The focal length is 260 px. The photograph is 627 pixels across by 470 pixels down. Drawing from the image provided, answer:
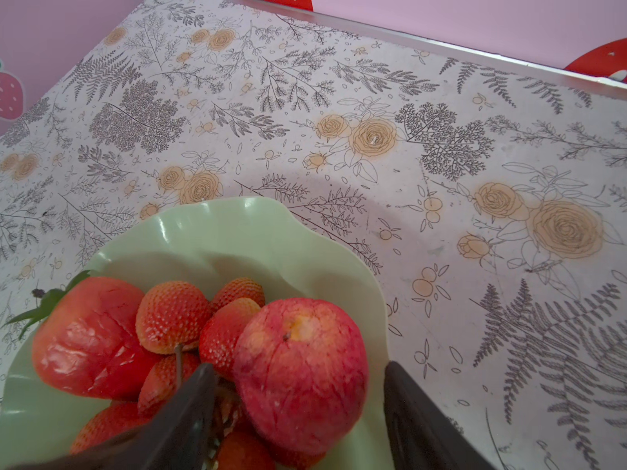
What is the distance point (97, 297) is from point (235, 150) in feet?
0.571

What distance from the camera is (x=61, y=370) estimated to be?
0.131 m

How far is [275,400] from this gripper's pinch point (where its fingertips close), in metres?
0.014

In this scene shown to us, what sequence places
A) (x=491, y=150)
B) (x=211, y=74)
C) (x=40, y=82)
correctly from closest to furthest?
(x=491, y=150) < (x=211, y=74) < (x=40, y=82)

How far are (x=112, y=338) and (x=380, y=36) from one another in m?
0.348

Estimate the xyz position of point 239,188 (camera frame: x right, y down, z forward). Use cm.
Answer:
(-7.1, -4.1, 24.6)

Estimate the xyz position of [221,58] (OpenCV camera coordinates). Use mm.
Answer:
(-118, -212, 325)

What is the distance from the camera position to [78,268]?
248mm

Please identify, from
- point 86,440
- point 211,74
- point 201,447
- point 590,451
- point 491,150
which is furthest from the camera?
point 211,74

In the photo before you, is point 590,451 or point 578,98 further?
point 578,98

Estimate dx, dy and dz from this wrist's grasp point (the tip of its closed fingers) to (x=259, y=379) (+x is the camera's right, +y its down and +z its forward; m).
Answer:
(-0.015, 0.005, 0.008)

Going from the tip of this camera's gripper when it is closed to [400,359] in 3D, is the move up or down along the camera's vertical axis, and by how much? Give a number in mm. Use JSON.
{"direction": "down", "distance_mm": 26}

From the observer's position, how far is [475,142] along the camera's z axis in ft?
0.717

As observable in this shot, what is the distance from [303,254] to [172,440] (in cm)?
10.3

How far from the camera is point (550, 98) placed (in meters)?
0.220

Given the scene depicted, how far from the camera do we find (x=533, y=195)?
19.5cm

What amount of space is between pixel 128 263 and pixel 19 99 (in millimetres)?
488

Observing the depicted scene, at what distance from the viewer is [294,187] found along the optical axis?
235 millimetres

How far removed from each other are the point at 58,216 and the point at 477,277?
1.348 feet

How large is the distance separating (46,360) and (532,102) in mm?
367

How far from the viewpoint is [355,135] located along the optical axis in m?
0.243

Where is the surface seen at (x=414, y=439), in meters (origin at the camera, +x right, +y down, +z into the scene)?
(0.027, 0.051, 0.074)

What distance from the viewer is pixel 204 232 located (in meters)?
0.173

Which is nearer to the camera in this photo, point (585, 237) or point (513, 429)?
point (513, 429)

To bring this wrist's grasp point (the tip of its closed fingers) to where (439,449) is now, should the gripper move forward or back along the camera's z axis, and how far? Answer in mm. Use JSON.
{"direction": "back", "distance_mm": 33}

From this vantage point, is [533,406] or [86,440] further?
[533,406]

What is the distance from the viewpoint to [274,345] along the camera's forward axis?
0.105m
